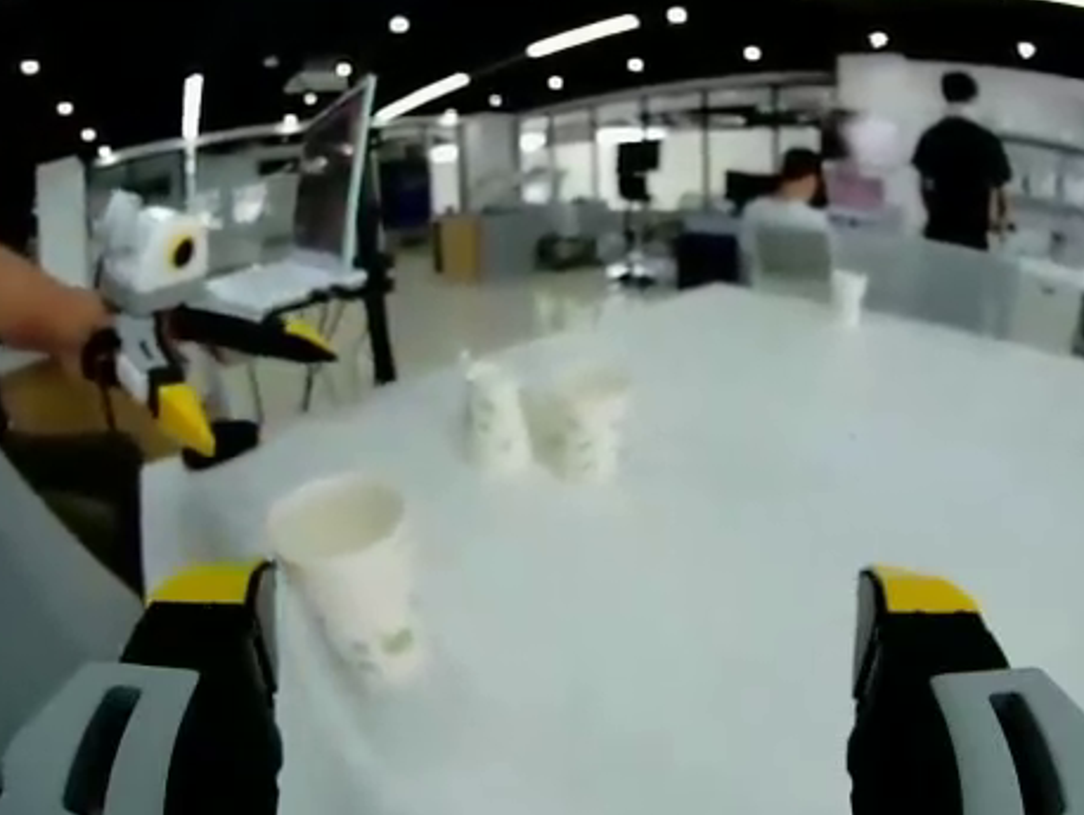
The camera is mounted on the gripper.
Work out how long the white paper cup near (592, 401) is.
[1] 0.10 m [2] 0.06 m
=> 1
Does the white paper cup near (592, 401) surpass 0.1 m in width?
[1] No [2] Yes
=> 1
How far away does the white paper cup near (592, 401) sit from the point where this was shot?
[1] 0.27 m [2] 0.38 m [3] 0.18 m [4] 0.13 m
=> 2
